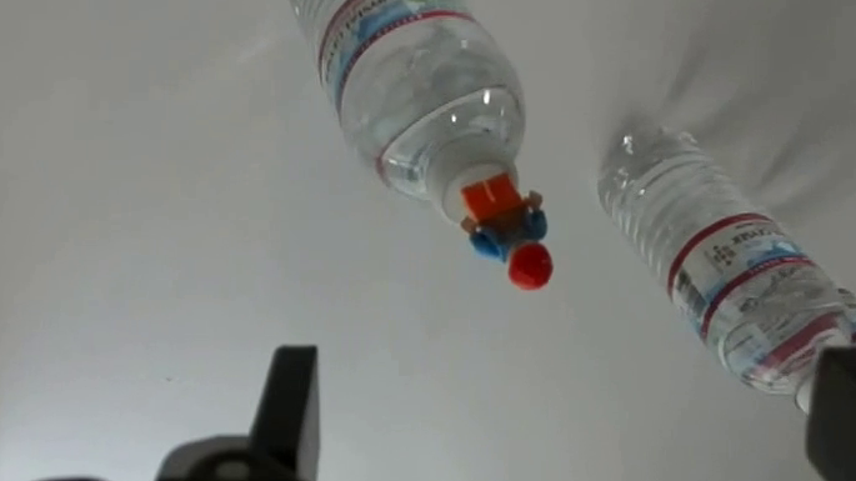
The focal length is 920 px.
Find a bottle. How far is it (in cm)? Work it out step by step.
Pixel: (414, 68)
Endpoints: (359, 157), (497, 47)
Size in pixels = √((497 - 359)² + (157 - 47)²) = 176 px
Physical size ≈ 6.4 cm
Depth = focal length · physical size / size in pixels = 920 · 6.4 / 176 = 33.5 cm
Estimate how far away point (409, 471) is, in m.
0.664
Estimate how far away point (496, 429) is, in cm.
65.7
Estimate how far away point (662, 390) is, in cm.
66.9
